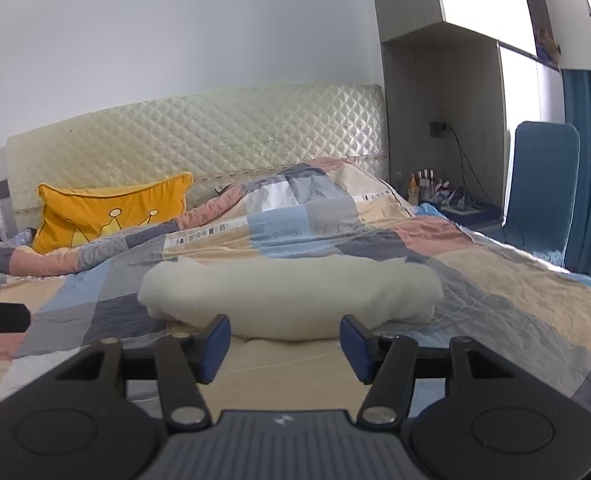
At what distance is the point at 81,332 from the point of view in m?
0.492

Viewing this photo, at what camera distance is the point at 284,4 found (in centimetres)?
125.6

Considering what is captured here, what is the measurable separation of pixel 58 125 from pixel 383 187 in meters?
1.325

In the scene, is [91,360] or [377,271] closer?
[91,360]

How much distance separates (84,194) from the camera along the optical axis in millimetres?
1051

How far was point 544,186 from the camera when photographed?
1.055m

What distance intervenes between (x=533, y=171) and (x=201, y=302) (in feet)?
4.567

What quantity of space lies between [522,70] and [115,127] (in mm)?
1904

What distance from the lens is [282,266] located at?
0.517 meters

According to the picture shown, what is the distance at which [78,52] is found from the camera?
1.046 metres

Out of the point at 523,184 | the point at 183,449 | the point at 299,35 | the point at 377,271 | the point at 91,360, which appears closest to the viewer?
the point at 183,449

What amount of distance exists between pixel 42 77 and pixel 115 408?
1683 millimetres

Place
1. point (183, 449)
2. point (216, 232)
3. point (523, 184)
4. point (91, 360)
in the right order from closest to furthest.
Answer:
point (183, 449) → point (91, 360) → point (216, 232) → point (523, 184)

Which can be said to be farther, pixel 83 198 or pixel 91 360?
pixel 83 198

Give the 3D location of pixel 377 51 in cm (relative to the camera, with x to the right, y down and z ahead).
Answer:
(42.9, -97.2, 144.0)

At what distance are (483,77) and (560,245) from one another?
837mm

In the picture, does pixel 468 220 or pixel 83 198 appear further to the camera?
pixel 468 220

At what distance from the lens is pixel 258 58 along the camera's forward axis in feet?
4.282

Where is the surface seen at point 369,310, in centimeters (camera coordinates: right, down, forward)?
(9.8, 9.3, 41.5)

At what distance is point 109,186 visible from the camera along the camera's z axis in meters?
1.153

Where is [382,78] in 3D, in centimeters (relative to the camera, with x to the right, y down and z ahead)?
(44.9, -82.5, 148.1)

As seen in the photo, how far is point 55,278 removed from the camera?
734 mm

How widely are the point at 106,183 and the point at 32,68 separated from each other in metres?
0.761
